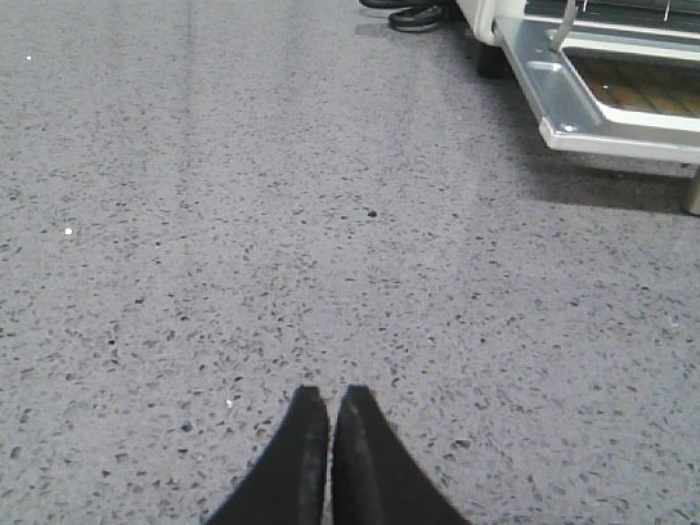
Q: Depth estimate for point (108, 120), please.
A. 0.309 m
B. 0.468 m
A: A.
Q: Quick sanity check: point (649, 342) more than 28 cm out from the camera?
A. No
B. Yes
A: A.
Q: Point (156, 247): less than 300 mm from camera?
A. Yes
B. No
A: A.
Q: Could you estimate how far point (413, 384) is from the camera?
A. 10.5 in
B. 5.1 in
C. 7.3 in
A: C.
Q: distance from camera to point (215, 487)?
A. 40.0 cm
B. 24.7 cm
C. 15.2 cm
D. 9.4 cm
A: C.
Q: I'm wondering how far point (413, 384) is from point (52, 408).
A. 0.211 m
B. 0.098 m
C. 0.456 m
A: B.
